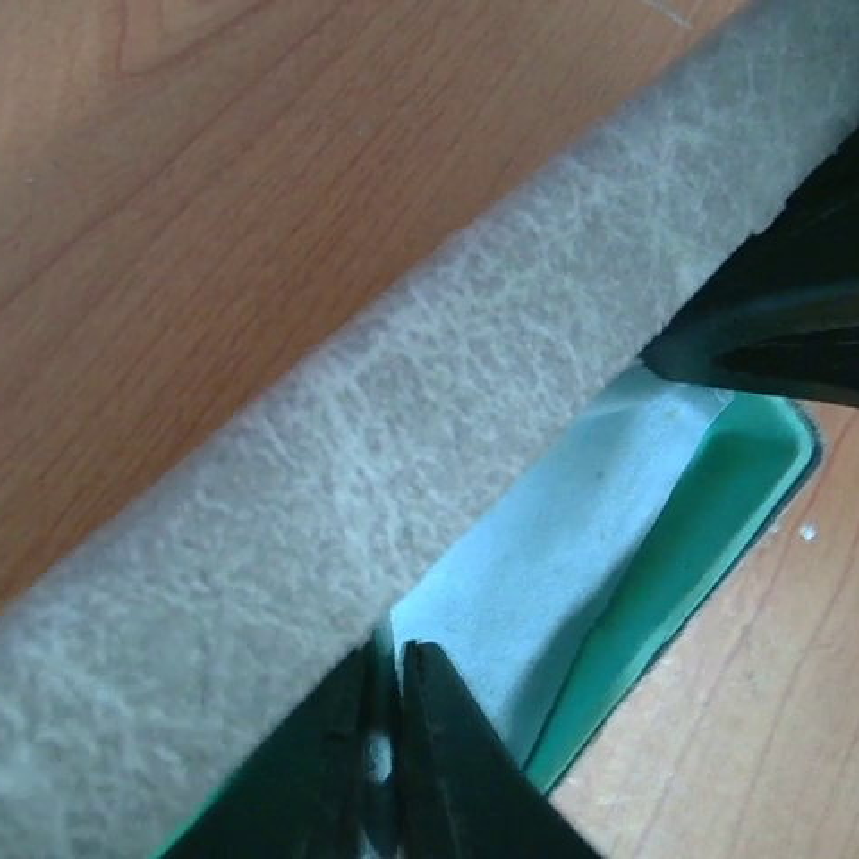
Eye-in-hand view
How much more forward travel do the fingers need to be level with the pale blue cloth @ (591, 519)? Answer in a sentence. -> The remaining forward travel before the fingers are even with the pale blue cloth @ (591, 519) is 0.046 metres.
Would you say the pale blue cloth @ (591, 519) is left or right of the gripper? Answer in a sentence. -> To reach the pale blue cloth @ (591, 519), the hand has to go right.
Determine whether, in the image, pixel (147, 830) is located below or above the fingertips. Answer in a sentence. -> In the image, pixel (147, 830) is below the fingertips.
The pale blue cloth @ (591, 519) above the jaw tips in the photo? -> Yes.
